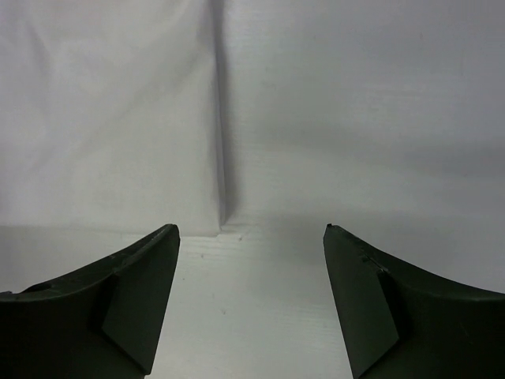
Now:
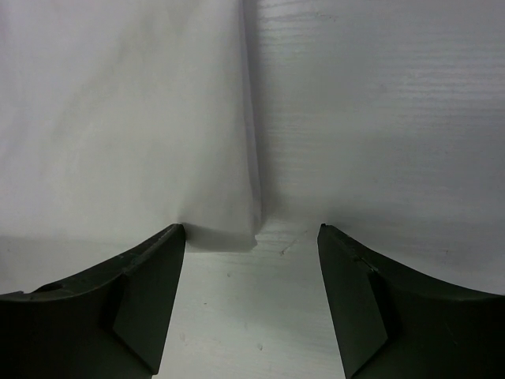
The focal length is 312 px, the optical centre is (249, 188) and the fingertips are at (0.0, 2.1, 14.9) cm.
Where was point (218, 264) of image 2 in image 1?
[194, 248]
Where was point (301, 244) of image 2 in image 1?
[255, 232]
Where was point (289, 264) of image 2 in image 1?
[246, 248]
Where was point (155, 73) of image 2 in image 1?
[157, 116]
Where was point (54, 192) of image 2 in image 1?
[72, 193]
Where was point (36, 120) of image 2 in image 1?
[65, 141]
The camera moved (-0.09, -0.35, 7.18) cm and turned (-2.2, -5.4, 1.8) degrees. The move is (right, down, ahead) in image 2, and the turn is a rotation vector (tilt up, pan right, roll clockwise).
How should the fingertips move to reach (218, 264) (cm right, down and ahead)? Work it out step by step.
Same point in image 1: (194, 248)
Lens distortion: small
With the camera's turn undone = (194, 248) rotated by (2.2, 5.4, -1.8) degrees = (226, 236)
Shift in y = 236 − 264 = -28 px
Pixels from centre = 236 − 188 = 48 px
Depth = (focal length × move down − pixels from centre × move ahead) / shift = (312 × (-0.35) − 48 × 7.18) / (-28) = (-109.2 − 344.64) / (-28) = -453.84 / (-28) = 16.2 cm
Right of the camera = (x − centre x) × depth / focal length = (218 − 249) × 16.2 / 312 = -1.6 cm
Down from the camera = (y − centre y) × depth / focal length = (264 − 188) × 16.2 / 312 = 3.9 cm
Offset = (right, down, depth) − fingertips = (-1.6, 3.9, 16.2) − (0.0, 2.1, 14.9) = (-1.6, 1.8, 1.3) cm
Is that point where the fingertips would close? no
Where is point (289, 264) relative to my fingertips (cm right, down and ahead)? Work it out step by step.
Same point in image 1: (246, 248)
Lens distortion: small
With the camera's turn undone = (246, 248) rotated by (2.2, 5.4, -1.8) degrees = (277, 235)
Shift in y = 235 − 264 = -29 px
Pixels from centre = 235 − 188 = 47 px
Depth = (focal length × move down − pixels from centre × move ahead) / shift = (312 × (-0.35) − 47 × 7.18) / (-29) = (-109.2 − 337.46) / (-29) = -446.66 / (-29) = 15.4 cm
Right of the camera = (x − centre x) × depth / focal length = (289 − 249) × 15.4 / 312 = 2.0 cm
Down from the camera = (y − centre y) × depth / focal length = (264 − 188) × 15.4 / 312 = 3.8 cm
Offset = (right, down, depth) − fingertips = (2.0, 3.8, 15.4) − (0.0, 2.1, 14.9) = (2.0, 1.7, 0.5) cm
Is that point where the fingertips would close? maybe
